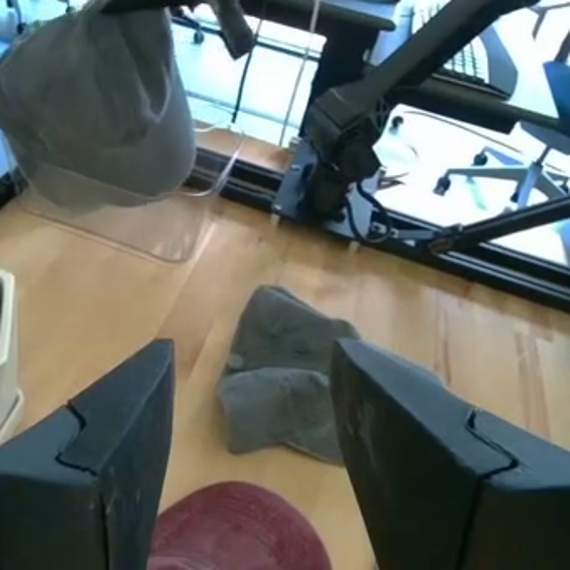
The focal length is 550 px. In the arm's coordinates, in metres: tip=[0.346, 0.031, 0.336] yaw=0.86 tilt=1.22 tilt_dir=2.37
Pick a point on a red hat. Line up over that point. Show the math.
Red hat: pixel (235, 528)
Where the gripper would land: below the image
Offset right in the image ≈ 0.062 m
Offset up in the image ≈ 0.104 m
Image right, in the arm's axes = (cos(yaw), sin(yaw)) = (cos(0.86), sin(0.86)) = (0.652, 0.758)
Image up, in the arm's axes = (-sin(yaw), cos(yaw)) = (-0.758, 0.652)
Move = offset right × image right + offset up × image up = 0.062 × (0.652, 0.758) + 0.104 × (-0.758, 0.652) = (-0.038, 0.115) m
Goal = tip + move = (0.346, 0.031) + (-0.038, 0.115) = (0.308, 0.146) m
Distance to move = √((-0.038)² + 0.115²) = 0.121 m
Lined up already (within 0.02 m)? 0.121 ≥ 0.02, so no
